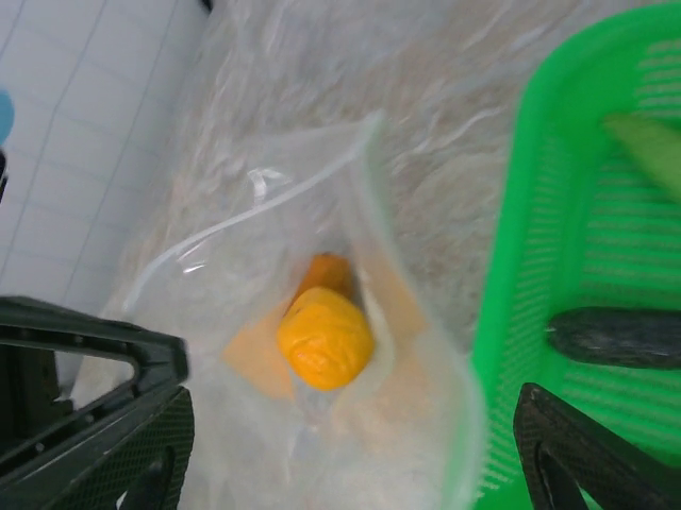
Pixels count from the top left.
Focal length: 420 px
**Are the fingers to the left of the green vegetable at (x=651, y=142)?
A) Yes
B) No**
A

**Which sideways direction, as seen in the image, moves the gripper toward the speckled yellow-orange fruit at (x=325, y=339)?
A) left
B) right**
A

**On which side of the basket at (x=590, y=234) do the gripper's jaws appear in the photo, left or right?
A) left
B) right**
A

